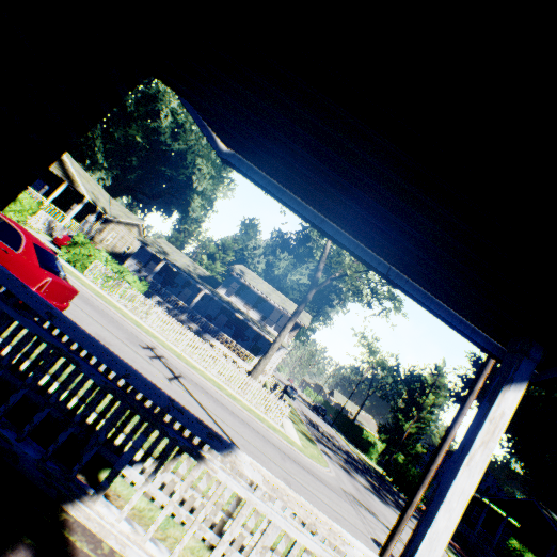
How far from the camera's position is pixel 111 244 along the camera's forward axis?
4134 centimetres

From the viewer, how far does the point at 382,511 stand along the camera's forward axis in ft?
59.0

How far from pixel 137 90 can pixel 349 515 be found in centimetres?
7510

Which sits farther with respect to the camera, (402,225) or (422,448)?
(422,448)

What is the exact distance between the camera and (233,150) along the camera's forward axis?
4.06 meters

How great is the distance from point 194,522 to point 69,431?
1.27m

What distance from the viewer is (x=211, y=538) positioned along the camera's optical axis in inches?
207

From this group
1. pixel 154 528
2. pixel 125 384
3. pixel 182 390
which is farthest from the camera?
pixel 182 390

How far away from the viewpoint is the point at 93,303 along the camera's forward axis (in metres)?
16.5

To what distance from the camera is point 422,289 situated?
382cm

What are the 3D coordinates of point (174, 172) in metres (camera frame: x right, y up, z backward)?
(-19.90, 20.63, -67.22)

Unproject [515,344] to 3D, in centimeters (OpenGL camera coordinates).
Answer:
(239, -65, -329)

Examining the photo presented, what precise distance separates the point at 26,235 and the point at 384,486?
32249mm

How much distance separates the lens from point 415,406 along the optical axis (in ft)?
168

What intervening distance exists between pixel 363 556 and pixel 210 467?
4.81 feet

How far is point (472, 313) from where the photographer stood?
11.6 ft

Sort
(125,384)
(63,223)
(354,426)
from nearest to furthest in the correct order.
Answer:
(125,384) → (63,223) → (354,426)

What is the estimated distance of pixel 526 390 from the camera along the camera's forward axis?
47.7m

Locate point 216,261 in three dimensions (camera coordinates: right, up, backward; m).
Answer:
(-10.11, 2.81, -57.03)

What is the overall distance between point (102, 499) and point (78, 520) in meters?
0.25

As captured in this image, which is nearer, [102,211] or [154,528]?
[154,528]

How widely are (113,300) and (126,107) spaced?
55435 millimetres

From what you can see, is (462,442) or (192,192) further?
(192,192)
